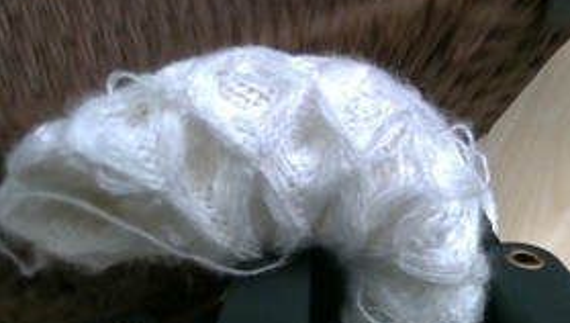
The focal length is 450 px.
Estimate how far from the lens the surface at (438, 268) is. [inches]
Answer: 2.4 in
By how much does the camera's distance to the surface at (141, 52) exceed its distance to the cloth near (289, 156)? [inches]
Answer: 6.4 in
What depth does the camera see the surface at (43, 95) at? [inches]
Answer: 8.1 in
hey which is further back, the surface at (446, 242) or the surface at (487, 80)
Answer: The surface at (487, 80)
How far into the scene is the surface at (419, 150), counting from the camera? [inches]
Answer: 2.4 in
